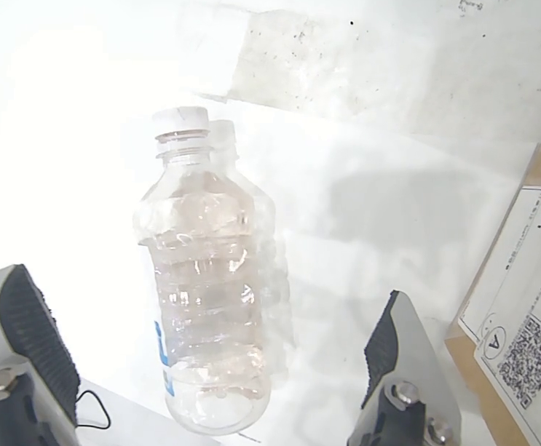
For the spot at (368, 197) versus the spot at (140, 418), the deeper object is the spot at (140, 418).
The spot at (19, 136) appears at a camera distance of 24 cm.
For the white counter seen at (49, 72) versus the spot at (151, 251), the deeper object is the white counter seen at (49, 72).
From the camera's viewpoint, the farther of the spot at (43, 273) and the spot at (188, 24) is the spot at (43, 273).
